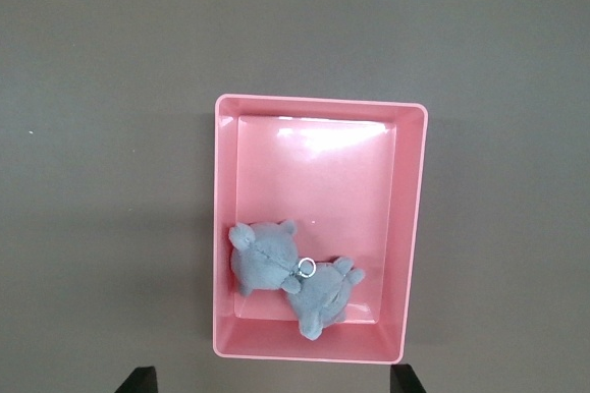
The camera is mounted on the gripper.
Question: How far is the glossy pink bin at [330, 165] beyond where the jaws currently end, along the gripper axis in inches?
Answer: 15.8

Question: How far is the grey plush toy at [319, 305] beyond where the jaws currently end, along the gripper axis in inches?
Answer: 13.5

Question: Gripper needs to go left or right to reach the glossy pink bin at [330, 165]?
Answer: right

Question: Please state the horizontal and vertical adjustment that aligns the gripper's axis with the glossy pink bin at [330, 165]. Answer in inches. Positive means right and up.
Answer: 2.3, 4.0

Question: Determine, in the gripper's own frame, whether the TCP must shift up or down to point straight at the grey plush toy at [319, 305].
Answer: down

